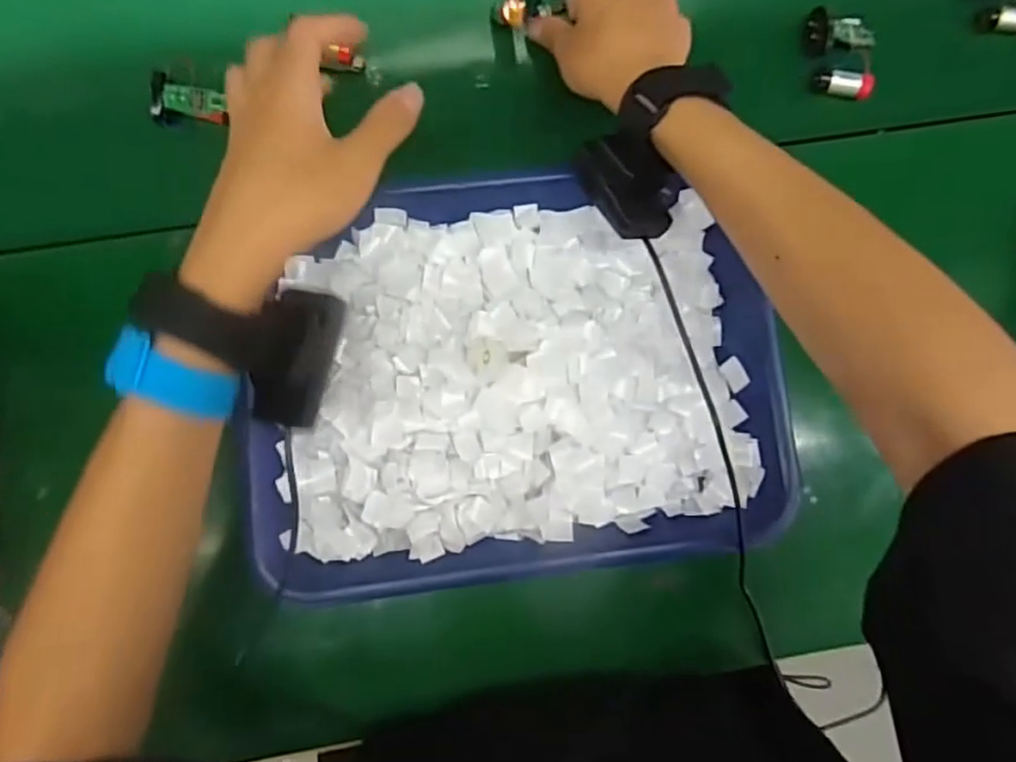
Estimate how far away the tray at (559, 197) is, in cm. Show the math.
Endpoints: (240, 424), (792, 424)
True span ≈ 36.3 cm
Span in the image = 792 - 240 = 552 px
Focal length ≈ 670 px
Depth = focal length × true span / span in the image = 670 × 36.3 / 552 = 44.1 cm
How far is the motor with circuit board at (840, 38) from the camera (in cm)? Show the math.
Endpoints: (824, 7), (824, 94)
True span ≈ 6.1 cm
Span in the image = 94 - 7 = 87 px
Depth = focal length × true span / span in the image = 670 × 6.1 / 87 = 47.0 cm
